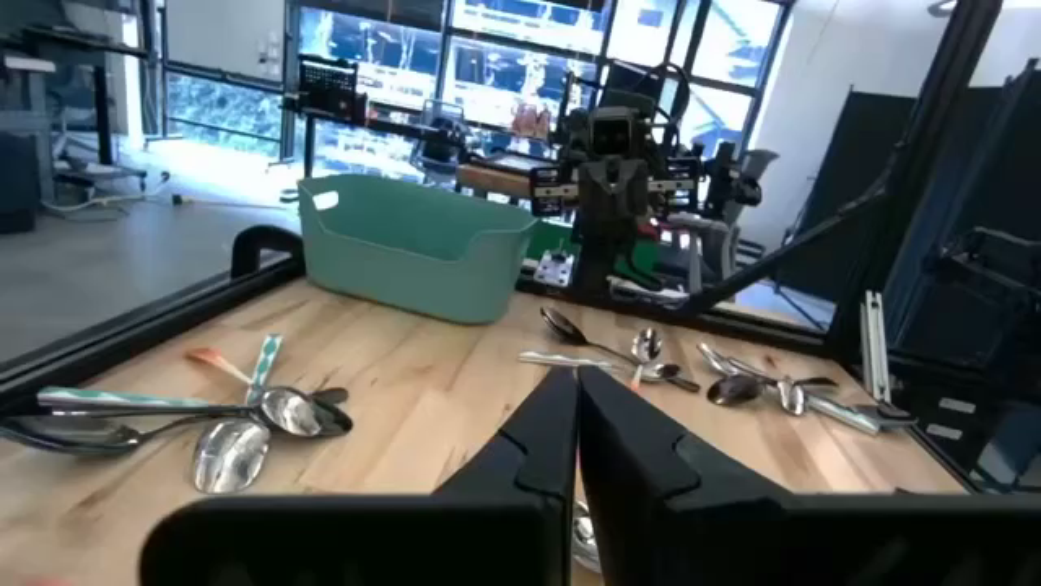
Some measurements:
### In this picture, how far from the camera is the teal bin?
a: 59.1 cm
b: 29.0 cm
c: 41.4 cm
a

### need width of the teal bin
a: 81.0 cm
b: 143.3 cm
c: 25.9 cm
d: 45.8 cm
c

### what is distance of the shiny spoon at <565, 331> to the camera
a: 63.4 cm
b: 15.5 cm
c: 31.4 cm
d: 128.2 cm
a

